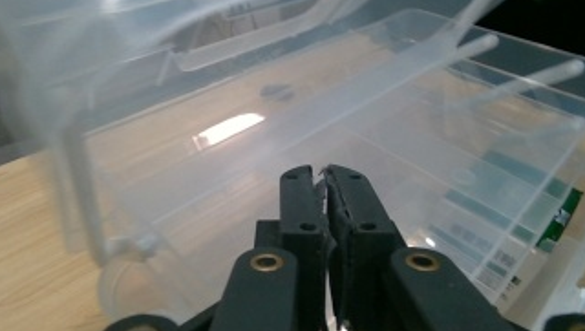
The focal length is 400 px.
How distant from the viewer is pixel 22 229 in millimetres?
349

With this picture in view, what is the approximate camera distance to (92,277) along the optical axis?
315 millimetres

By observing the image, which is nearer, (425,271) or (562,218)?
(425,271)

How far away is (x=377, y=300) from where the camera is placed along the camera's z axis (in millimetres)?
81

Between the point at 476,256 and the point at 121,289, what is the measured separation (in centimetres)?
26.6

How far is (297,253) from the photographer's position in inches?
3.13

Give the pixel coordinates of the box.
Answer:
(439,123)

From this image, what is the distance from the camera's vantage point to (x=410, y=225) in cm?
29.7

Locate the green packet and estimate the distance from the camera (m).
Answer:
[562,220], 0.285 m

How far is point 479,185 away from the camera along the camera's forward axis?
0.328 m

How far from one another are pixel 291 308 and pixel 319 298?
0.074 feet

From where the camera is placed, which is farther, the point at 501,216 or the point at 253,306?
the point at 501,216

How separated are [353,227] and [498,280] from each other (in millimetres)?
230

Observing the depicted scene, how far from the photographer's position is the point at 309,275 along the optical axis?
80mm

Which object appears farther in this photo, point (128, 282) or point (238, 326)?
point (128, 282)

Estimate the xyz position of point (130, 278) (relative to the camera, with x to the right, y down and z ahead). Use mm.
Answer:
(-132, 92, 314)

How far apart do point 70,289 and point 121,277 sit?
4.0cm

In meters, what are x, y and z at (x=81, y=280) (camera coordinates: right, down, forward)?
(-0.172, 0.094, 0.312)

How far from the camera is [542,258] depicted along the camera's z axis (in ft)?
0.923
